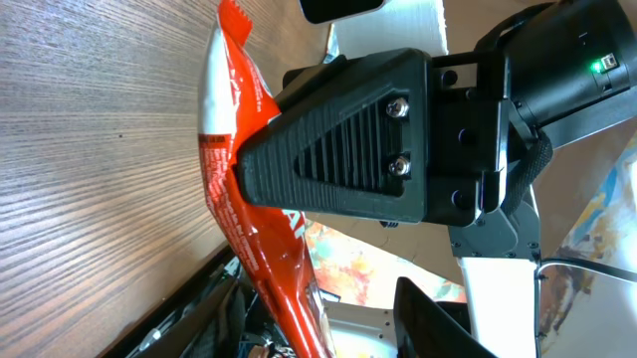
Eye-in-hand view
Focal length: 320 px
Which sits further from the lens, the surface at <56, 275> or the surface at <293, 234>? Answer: the surface at <56, 275>
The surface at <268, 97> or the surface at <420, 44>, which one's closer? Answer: the surface at <268, 97>
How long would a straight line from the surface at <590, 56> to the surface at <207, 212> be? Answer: 413 mm
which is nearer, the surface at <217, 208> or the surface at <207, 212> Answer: the surface at <217, 208>
